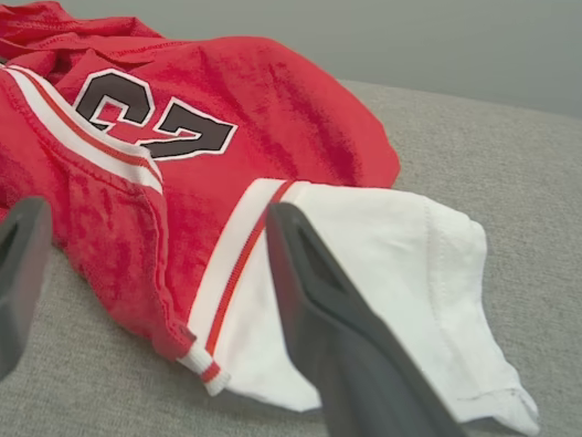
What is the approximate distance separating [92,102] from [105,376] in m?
0.17

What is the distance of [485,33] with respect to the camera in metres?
0.61

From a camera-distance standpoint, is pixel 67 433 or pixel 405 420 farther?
pixel 67 433

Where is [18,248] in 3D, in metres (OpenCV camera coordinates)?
(-0.045, 0.006, 0.085)

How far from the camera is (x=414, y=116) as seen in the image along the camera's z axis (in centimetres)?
40.1

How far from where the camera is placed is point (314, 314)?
8.6 centimetres

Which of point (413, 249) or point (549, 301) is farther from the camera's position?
point (549, 301)

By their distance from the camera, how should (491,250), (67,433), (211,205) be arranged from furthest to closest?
(491,250) → (211,205) → (67,433)

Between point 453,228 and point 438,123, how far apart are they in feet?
0.54

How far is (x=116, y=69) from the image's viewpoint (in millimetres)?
306

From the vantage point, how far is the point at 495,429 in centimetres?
22.4

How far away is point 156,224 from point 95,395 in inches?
2.51

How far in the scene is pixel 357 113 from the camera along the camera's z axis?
0.30 metres

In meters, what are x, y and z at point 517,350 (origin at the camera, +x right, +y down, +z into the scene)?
(0.088, 0.052, 0.256)

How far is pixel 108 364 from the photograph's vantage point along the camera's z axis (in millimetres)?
194

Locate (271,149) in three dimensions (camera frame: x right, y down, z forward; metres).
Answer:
(-0.011, -0.036, 0.297)

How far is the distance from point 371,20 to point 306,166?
1.215 ft

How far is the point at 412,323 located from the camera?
0.786ft

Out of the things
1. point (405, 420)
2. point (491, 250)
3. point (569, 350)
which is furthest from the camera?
point (491, 250)

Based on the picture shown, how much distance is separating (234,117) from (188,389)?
0.552 ft

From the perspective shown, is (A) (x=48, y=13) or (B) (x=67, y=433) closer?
(B) (x=67, y=433)

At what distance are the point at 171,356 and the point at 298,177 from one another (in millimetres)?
128

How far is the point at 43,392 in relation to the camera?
180 millimetres
